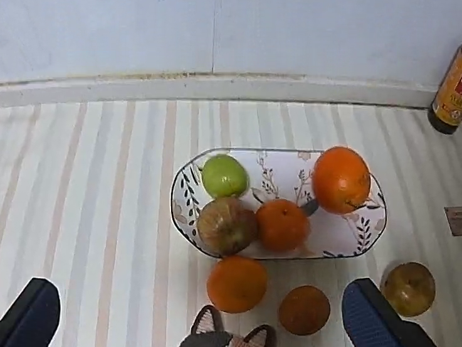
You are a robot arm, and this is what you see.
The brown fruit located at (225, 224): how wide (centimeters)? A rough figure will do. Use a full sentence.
The real-world width of the brown fruit located at (225, 224) is close to 6 cm.
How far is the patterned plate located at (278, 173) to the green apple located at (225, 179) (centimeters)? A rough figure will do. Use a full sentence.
A straight line from the patterned plate located at (278, 173) to the green apple located at (225, 179) would be 9 cm long.
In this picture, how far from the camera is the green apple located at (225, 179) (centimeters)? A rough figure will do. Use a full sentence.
Measured from the camera, the green apple located at (225, 179) is 45 cm away.
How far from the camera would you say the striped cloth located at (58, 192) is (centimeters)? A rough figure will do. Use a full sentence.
In camera coordinates, the striped cloth located at (58, 192) has a depth of 50 cm.
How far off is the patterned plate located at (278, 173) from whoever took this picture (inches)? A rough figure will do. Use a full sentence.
Looking through the camera, the patterned plate located at (278, 173) is about 20 in away.
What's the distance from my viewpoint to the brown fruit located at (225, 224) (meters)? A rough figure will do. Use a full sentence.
The distance from the camera to the brown fruit located at (225, 224) is 0.40 m.
